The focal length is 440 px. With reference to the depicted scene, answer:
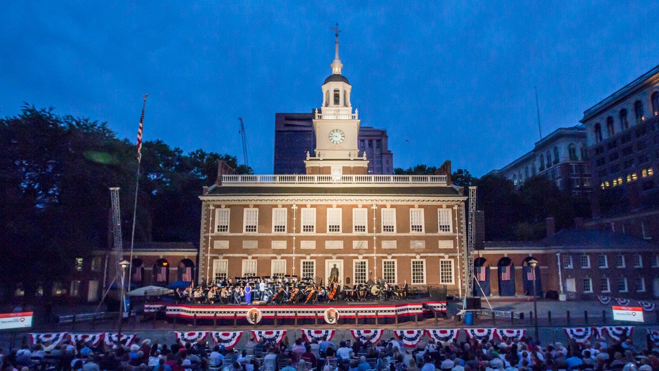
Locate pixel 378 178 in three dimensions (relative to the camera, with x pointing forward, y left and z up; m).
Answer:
(40.44, -4.54, 0.66)

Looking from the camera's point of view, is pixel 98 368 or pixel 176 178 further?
pixel 176 178

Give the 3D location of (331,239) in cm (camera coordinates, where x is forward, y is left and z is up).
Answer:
(3606, -20, -448)

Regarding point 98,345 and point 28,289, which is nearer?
point 98,345

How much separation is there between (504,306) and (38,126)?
35.5 meters

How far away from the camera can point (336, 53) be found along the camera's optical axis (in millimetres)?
49125

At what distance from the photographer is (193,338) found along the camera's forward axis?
18031 millimetres

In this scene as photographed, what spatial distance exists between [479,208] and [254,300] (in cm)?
4298

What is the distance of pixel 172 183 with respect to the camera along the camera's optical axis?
54.8 meters

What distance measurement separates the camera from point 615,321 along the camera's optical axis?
25.7 metres

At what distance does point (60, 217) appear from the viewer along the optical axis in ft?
92.7

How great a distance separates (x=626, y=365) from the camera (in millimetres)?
10648

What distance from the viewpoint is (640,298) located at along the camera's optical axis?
40062 mm

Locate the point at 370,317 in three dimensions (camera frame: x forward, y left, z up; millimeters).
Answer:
(26250, -2489, -7944)

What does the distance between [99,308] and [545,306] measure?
33.9 metres

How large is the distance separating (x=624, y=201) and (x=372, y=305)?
5670cm

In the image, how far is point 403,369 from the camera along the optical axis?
39.3 feet

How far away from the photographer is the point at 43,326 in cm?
2503

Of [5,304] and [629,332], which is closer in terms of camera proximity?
[629,332]

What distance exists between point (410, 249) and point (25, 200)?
90.5ft

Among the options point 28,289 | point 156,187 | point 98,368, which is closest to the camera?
point 98,368

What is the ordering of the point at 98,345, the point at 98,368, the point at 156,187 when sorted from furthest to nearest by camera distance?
the point at 156,187
the point at 98,345
the point at 98,368

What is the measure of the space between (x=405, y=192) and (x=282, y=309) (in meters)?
16.6
